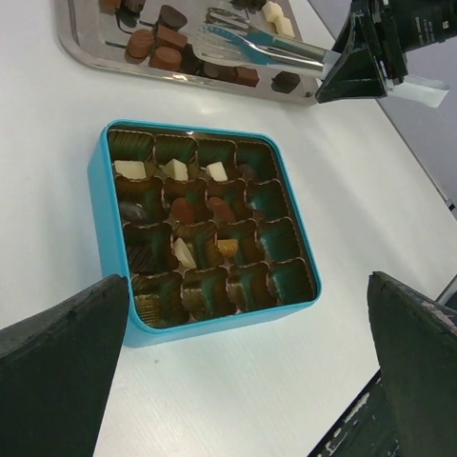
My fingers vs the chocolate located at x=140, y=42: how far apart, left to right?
0.118m to the left.
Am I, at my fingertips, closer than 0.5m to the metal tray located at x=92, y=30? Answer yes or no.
Yes.
